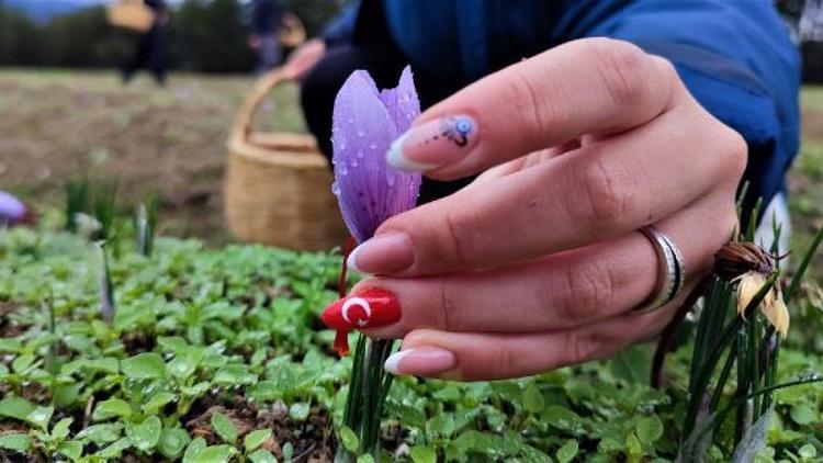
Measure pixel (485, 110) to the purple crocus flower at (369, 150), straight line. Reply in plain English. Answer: Close to 36 mm.
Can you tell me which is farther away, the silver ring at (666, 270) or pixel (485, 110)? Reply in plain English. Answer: The silver ring at (666, 270) is the farther one.
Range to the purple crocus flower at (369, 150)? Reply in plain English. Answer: Maybe 305 mm.
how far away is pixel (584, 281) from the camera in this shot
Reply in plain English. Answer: I'd estimate 323 mm.
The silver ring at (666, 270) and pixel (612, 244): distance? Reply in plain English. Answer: My estimate is 17 mm.
